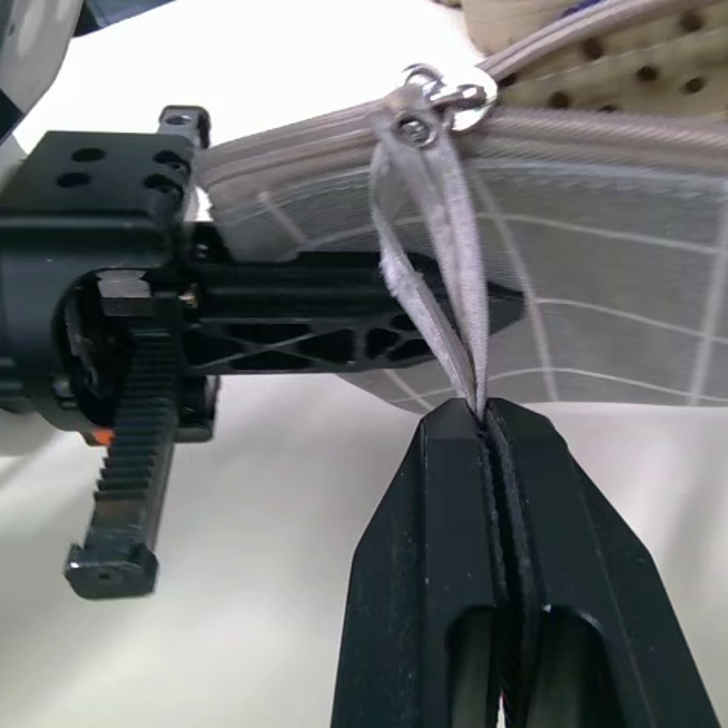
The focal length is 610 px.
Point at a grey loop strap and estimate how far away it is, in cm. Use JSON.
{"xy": [414, 162], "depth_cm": 9.0}
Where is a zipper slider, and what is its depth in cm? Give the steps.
Position in the image: (469, 101)
Edges: (428, 64), (483, 116)
Span in the image = √((483 − 428)² + (116 − 64)²) = 76 px
Physical span ≈ 1.2 cm
Distance = focal length × physical span ÷ span in the image = 610 × 1.2 ÷ 76 = 9.6 cm
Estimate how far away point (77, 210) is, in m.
0.108
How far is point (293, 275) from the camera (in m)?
0.118
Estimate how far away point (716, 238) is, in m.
0.103
